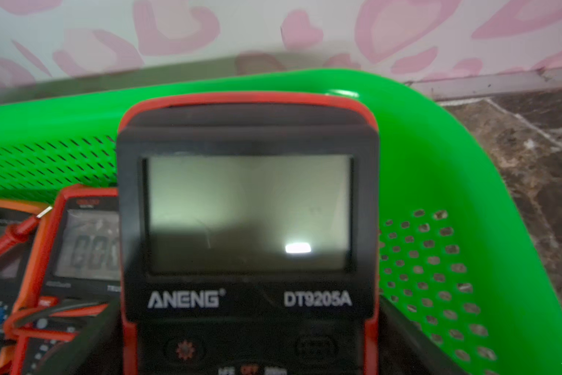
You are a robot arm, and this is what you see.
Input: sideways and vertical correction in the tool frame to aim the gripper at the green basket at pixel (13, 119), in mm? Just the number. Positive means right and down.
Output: -131, -50
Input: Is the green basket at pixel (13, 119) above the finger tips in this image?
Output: yes
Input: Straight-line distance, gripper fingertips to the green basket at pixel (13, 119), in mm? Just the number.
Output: 156
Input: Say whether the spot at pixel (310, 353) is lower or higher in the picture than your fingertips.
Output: lower
